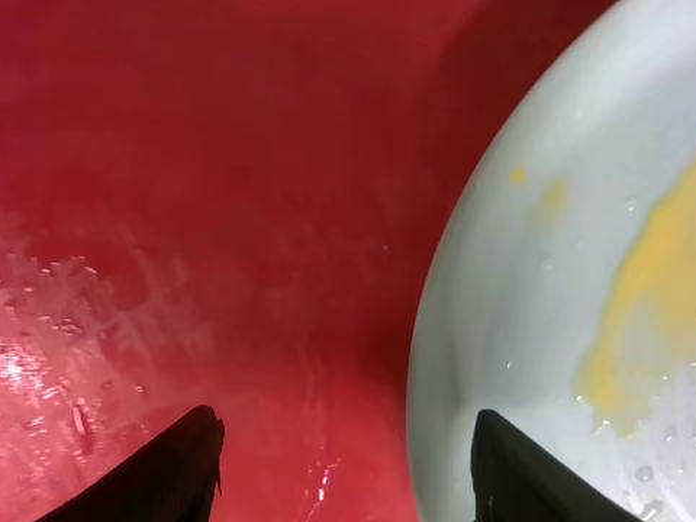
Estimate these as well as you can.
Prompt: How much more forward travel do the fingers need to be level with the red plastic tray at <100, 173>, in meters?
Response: Something like 0.047 m.

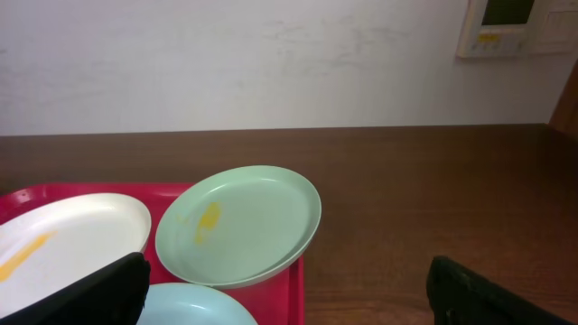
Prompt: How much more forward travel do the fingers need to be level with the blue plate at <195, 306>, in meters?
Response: Something like 0.108 m.

